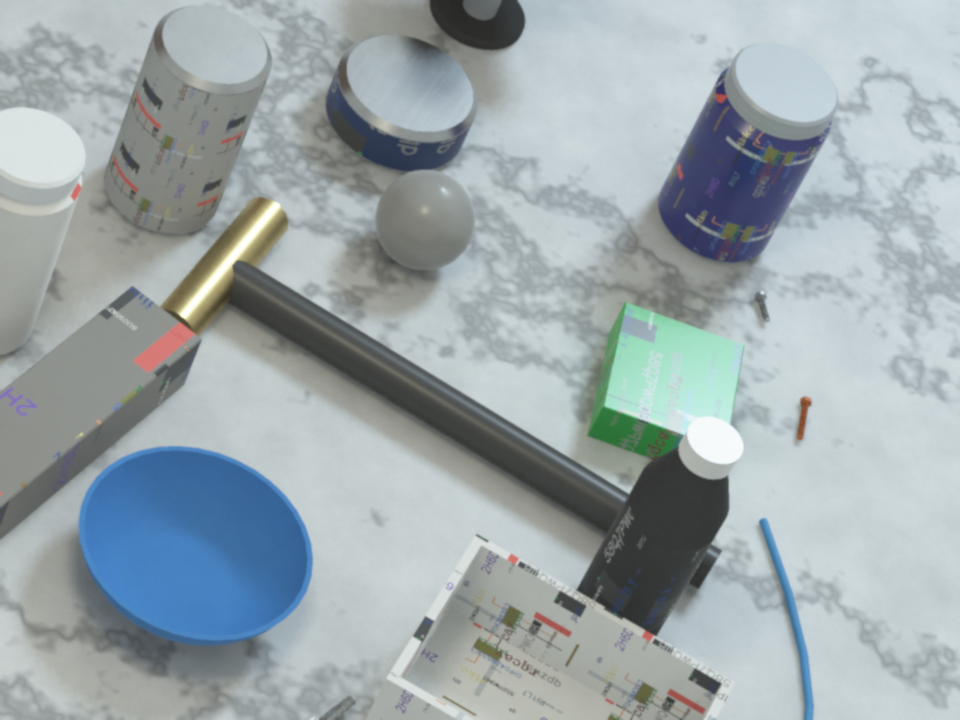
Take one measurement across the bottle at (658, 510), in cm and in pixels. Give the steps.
True span ≈ 4.9 cm
Endpoints: (629, 494), (712, 541)
Apparent span = √((712 - 629)² + (541 - 494)²) = 95 px
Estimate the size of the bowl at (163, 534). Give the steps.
True span ≈ 12.2 cm
Endpoints: (81, 504), (307, 588)
Apparent span = √((307 - 81)² + (588 - 504)²) = 241 px
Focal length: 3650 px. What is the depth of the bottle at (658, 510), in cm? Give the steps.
Distance from the camera = focal length · true span / apparent span = 3650 · 4.9 / 95 = 188.3 cm
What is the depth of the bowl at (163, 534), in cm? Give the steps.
Distance from the camera = focal length · true span / apparent span = 3650 · 12.2 / 241 = 184.8 cm
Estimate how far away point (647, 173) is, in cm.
218.6
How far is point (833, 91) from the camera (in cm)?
209.5
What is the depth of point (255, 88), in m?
1.956
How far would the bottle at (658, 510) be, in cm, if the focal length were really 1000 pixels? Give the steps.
Distance from the camera = focal length · true span / apparent span = 1000 · 4.9 / 95 = 51.6 cm
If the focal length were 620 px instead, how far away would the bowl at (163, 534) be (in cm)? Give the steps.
Distance from the camera = focal length · true span / apparent span = 620 · 12.2 / 241 = 31.4 cm
